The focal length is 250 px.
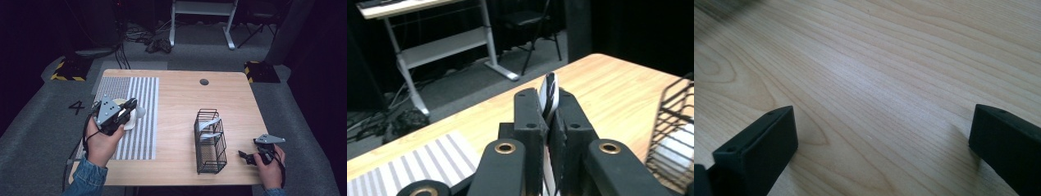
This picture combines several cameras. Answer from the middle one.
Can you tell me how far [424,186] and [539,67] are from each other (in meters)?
2.192

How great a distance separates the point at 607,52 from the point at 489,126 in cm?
135.0

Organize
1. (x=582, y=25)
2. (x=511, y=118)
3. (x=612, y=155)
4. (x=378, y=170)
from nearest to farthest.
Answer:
1. (x=612, y=155)
2. (x=378, y=170)
3. (x=511, y=118)
4. (x=582, y=25)

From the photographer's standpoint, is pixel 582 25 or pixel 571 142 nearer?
pixel 571 142

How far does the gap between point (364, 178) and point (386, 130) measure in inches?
55.10

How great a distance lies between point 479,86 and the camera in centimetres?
210.8

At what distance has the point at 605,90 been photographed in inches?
22.62

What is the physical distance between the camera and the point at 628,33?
1443 mm

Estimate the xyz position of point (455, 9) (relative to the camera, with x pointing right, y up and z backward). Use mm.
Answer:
(-567, 766, -2190)

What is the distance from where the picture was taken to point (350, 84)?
1.654 m

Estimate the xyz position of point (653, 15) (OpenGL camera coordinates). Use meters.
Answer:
(0.671, 0.416, -1.259)

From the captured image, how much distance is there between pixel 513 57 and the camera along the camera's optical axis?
2.530 metres

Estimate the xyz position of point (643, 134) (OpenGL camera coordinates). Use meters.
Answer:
(0.217, -0.065, -0.435)

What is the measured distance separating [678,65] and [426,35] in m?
1.859

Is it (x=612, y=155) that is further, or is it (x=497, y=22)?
(x=497, y=22)

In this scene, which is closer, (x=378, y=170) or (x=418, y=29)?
(x=378, y=170)

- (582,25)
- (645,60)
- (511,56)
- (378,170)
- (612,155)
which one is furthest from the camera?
(511,56)

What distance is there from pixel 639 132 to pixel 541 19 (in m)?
1.745

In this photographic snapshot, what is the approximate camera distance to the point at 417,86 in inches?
87.57

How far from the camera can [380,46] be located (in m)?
1.964

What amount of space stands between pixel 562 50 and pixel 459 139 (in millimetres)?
2130

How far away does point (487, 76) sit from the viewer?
226.3 centimetres

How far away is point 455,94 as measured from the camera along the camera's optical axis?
6.702 feet
